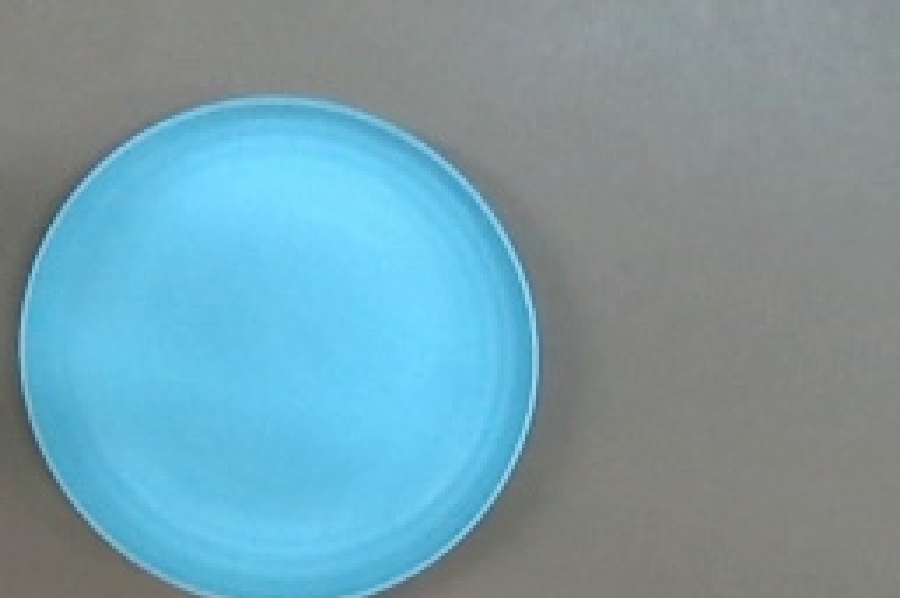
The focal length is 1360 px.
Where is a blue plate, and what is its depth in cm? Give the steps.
Position in the image: (278, 347)
Edge pixels: (22, 353), (537, 353)
Apparent span = 537 - 22 = 515 px
Real span ≈ 20.2 cm
Depth = focal length * real span / apparent span = 1360 * 20.2 / 515 = 53.3 cm
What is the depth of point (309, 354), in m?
0.540
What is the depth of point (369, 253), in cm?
53.2
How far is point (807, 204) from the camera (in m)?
0.536
